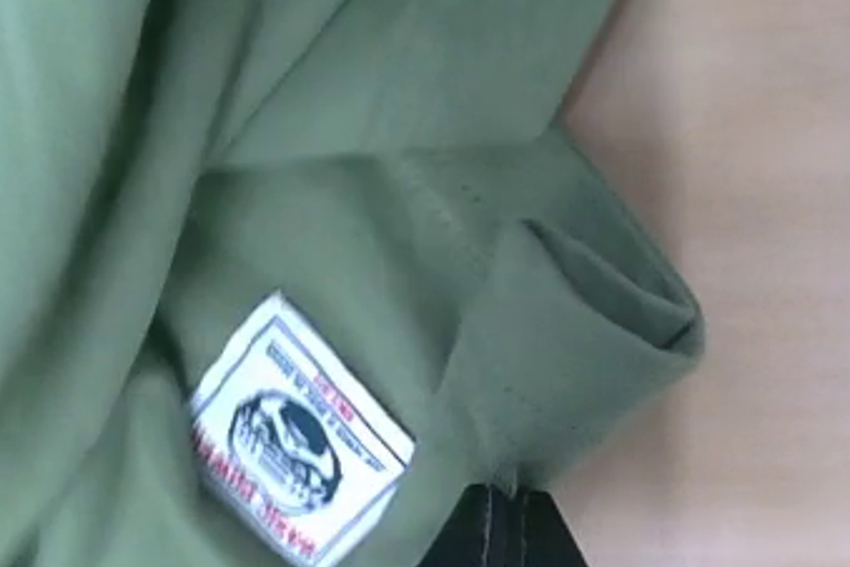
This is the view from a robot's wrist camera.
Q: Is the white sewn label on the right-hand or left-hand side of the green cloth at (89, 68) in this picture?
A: Right
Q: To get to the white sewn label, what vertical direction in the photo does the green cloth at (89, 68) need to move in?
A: Down
